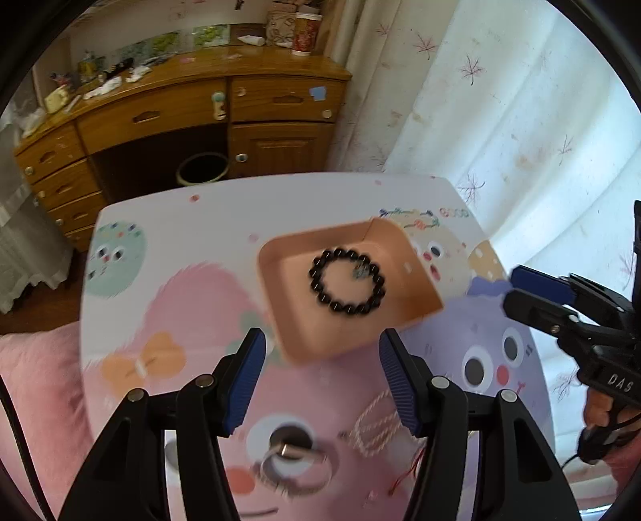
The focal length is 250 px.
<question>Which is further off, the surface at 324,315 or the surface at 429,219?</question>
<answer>the surface at 429,219</answer>
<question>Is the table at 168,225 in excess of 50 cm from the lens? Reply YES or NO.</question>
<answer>NO</answer>
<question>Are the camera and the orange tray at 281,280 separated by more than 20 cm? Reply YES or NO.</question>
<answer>YES</answer>
